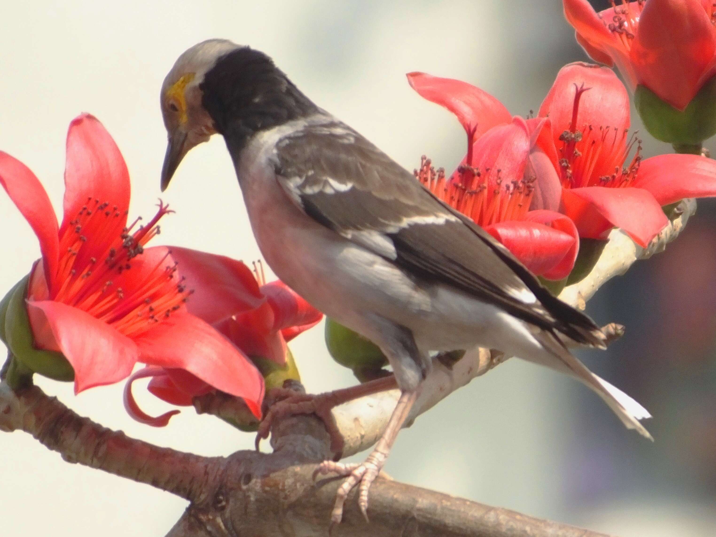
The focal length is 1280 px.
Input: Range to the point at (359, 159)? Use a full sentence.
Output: In this image, the depth of the point at (359, 159) is roughly 0.559m.
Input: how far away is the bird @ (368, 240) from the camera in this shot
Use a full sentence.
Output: In camera coordinates, the bird @ (368, 240) has a depth of 0.528m.
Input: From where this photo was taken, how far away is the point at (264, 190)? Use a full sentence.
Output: The distance between the lens and the point at (264, 190) is 0.532m.
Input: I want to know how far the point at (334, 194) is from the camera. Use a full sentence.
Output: Looking through the camera, the point at (334, 194) is about 0.530m away.
